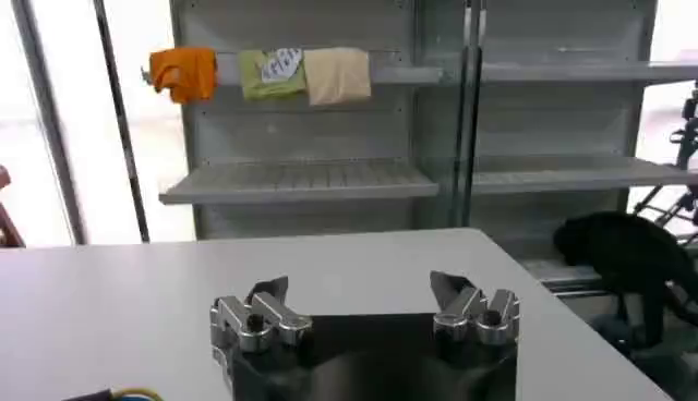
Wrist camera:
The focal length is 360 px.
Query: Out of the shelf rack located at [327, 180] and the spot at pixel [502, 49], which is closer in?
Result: the shelf rack located at [327, 180]
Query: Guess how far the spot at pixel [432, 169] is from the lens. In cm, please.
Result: about 129.3cm
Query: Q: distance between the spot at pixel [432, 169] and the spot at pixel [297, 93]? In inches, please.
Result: about 21.3in
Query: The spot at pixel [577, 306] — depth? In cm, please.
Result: about 122.7cm
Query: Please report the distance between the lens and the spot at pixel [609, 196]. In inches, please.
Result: about 65.3in
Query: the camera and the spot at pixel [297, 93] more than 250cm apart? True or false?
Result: false
